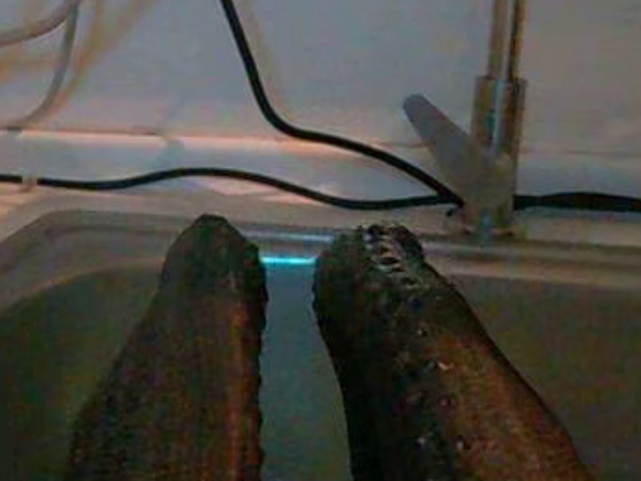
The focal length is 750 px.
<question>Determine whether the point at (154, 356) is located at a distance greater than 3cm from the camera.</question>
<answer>yes</answer>
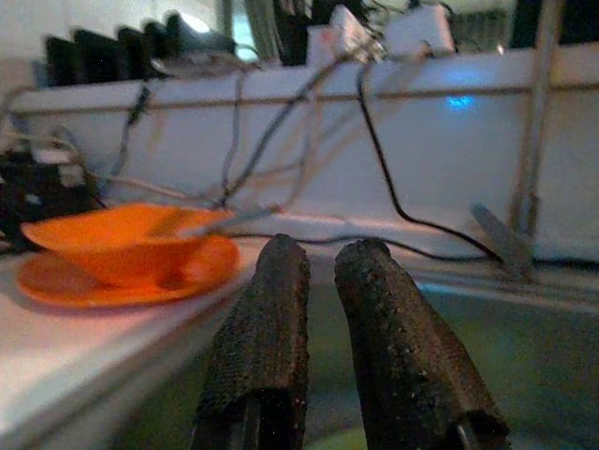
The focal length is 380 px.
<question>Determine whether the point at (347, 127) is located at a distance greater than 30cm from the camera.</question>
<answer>yes</answer>
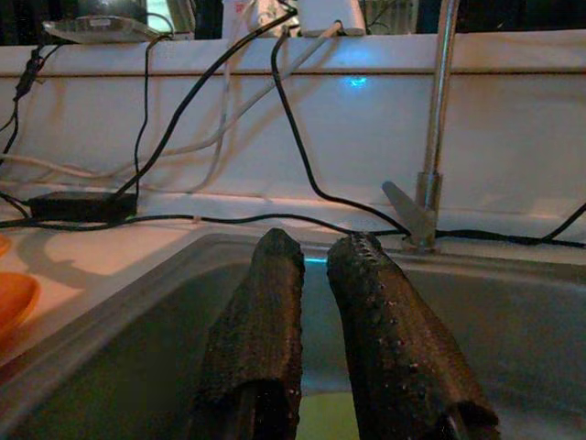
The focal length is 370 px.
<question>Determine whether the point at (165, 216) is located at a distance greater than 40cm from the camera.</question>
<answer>yes</answer>
